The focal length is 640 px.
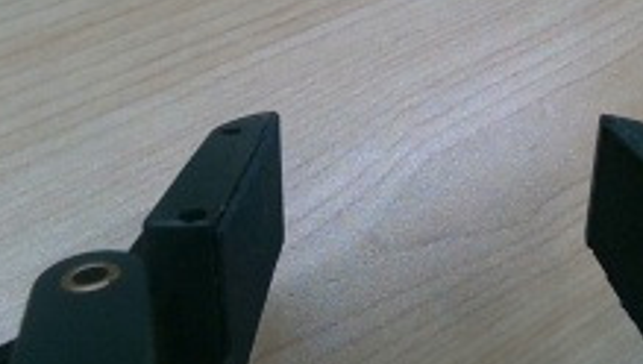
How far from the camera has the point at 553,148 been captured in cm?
14.0

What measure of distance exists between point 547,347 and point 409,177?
1.68 inches

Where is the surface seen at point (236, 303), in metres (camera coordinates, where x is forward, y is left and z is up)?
(0.078, 0.010, -0.014)

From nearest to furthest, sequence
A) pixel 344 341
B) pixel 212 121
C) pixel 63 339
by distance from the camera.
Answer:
pixel 63 339, pixel 344 341, pixel 212 121

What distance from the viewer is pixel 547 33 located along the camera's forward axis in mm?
158

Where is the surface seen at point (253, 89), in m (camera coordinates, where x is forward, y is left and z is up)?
(0.144, 0.015, 0.021)

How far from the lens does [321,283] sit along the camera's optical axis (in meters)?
0.122

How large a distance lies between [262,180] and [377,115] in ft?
0.188

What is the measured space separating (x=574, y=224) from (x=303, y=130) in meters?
0.061

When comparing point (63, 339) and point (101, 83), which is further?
point (101, 83)

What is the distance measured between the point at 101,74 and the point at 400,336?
8.5cm

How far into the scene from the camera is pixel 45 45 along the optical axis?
0.480ft

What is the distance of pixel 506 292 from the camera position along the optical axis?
12.3 cm

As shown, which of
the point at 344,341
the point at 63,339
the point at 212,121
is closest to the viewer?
the point at 63,339

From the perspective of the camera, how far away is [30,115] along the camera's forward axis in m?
0.137

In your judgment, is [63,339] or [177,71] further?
[177,71]

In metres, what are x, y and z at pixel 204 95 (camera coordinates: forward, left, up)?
(0.142, 0.026, 0.019)

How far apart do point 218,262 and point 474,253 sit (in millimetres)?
68

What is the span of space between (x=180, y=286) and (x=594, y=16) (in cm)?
13.7

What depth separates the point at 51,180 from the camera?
13.0cm

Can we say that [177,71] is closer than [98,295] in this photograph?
No

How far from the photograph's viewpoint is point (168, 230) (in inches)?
2.83

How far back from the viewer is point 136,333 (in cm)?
6.1
